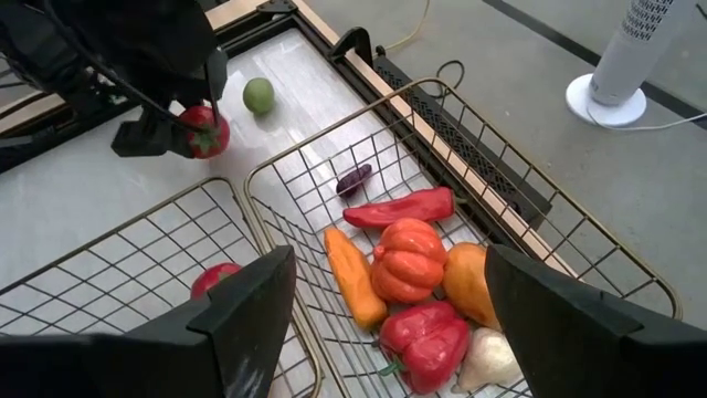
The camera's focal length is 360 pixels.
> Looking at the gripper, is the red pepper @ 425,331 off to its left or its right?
right
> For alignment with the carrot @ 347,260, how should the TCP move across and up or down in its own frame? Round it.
left 2 cm, down 14 cm
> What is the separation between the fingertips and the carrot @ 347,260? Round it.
28 cm
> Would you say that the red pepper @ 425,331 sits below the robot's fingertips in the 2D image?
yes
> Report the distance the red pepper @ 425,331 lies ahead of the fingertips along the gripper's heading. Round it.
15 cm
